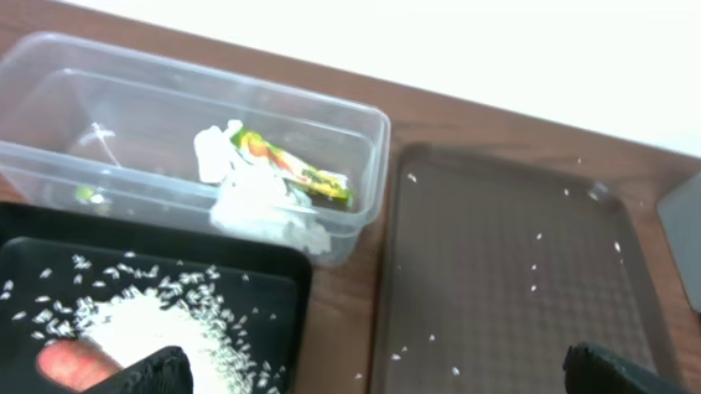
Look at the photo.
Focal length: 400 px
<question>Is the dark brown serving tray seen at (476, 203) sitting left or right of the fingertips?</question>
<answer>right</answer>
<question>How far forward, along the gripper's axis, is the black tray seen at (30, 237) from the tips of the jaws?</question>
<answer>22.8 centimetres</answer>
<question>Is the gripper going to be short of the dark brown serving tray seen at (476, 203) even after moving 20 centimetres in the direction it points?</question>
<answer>yes</answer>
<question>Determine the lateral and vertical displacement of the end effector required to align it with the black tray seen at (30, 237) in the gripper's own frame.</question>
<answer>left: 29.5 centimetres, down: 8.8 centimetres</answer>
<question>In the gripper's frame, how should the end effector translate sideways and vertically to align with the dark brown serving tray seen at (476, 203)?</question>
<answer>right: 11.5 centimetres, down: 11.2 centimetres</answer>
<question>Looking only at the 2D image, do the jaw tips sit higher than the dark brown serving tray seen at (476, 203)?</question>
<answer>no</answer>
